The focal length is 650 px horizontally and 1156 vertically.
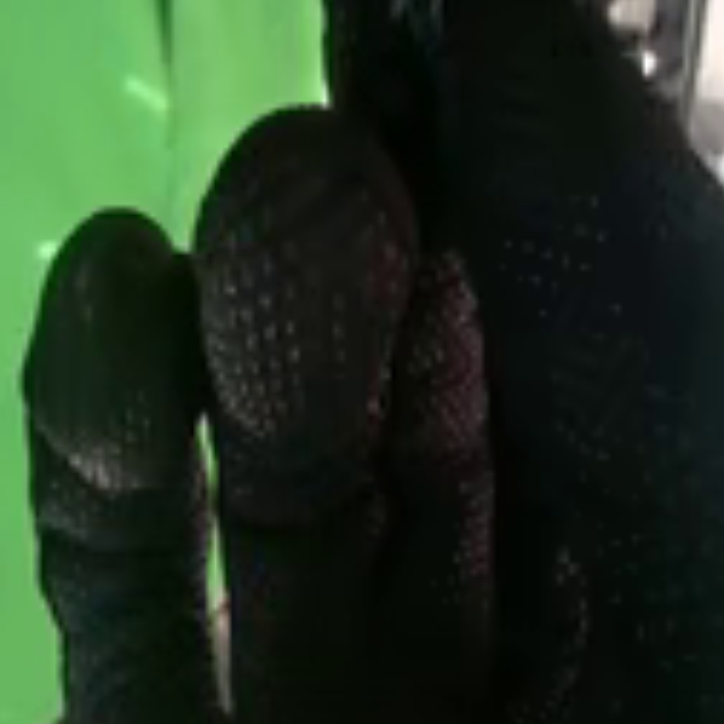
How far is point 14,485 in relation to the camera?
1.11 m

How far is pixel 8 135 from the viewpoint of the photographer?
0.98 meters

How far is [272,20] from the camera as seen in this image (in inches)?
49.25

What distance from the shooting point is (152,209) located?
45.75 inches

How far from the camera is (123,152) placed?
3.639 ft
